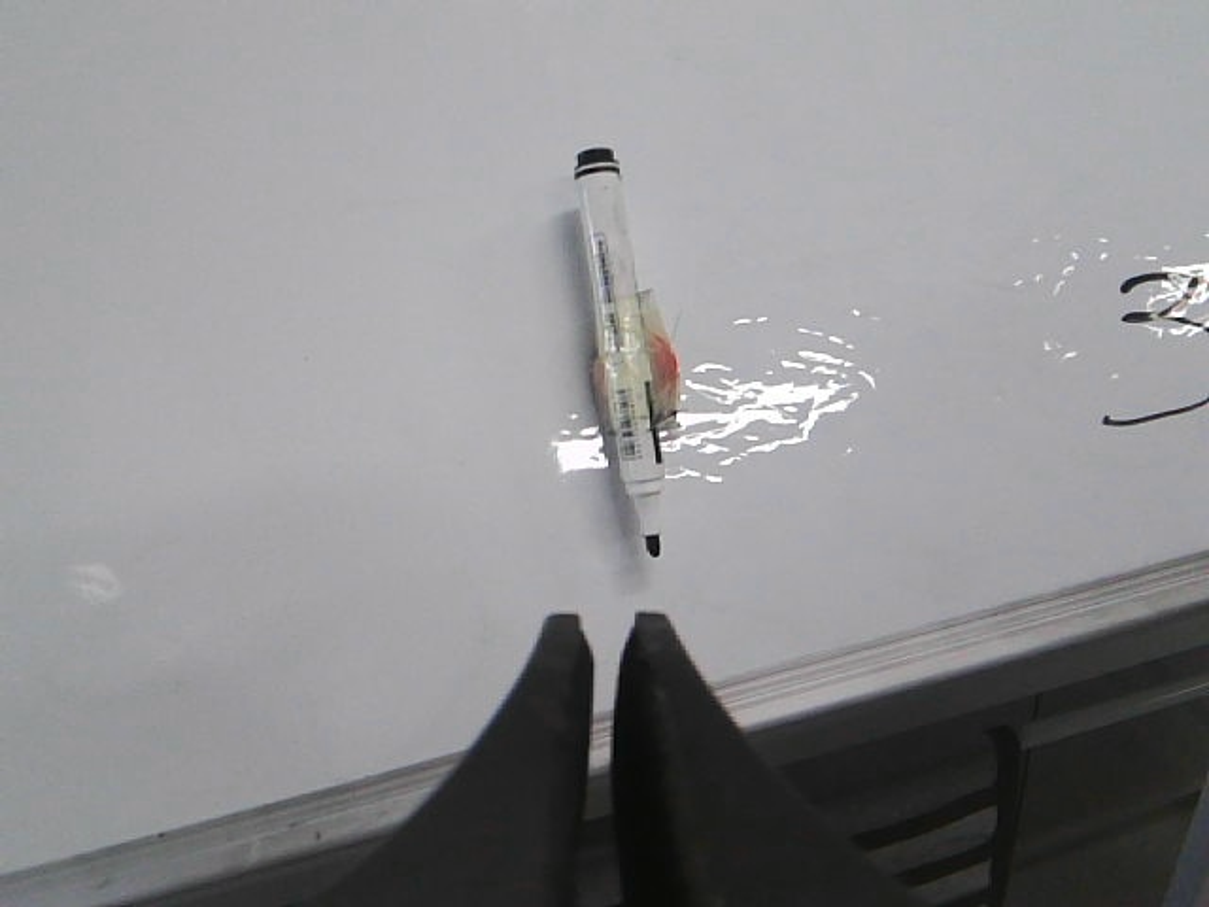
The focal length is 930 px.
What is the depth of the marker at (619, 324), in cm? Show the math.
Physical span ≈ 12.9 cm
Endpoints: (600, 147), (644, 540)
Apparent span = √((644 - 600)² + (540 - 147)²) = 395 px
Distance from the camera = focal length × physical span / apparent span = 930 × 12.9 / 395 = 30.4 cm
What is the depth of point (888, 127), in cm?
34.4
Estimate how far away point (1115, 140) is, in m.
0.355
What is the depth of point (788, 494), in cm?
33.2
